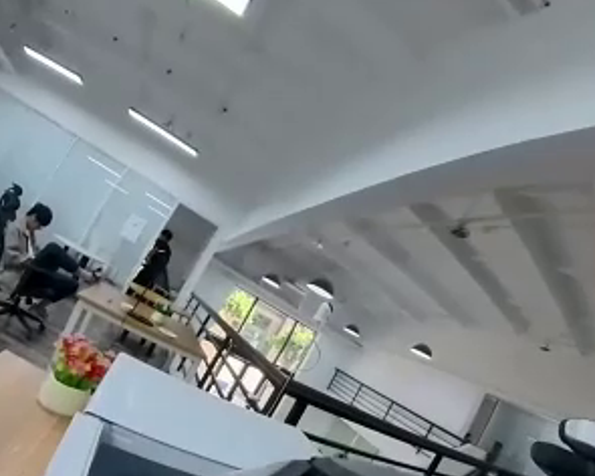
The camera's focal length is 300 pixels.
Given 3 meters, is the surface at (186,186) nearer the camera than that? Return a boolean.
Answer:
False
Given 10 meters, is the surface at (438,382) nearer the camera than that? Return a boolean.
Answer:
True
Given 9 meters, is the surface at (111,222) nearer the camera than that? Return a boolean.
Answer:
True
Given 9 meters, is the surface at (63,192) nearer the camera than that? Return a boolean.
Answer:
True
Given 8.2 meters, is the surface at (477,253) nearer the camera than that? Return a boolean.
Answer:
True
